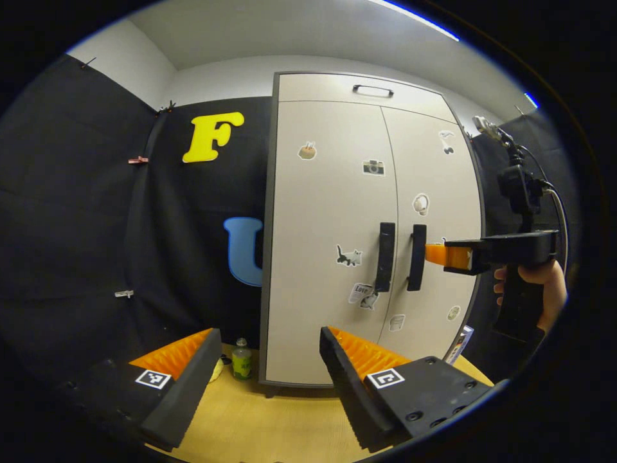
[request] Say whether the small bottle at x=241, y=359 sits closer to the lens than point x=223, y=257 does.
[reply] Yes.
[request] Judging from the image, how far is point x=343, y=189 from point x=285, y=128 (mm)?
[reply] Roughly 203 mm.
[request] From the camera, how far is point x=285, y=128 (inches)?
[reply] I'd estimate 16.2 in.
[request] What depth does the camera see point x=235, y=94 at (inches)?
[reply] Estimated at 32.2 in.
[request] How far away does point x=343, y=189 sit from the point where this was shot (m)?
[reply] Its depth is about 0.406 m.
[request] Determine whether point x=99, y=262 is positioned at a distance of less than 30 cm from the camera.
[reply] No.
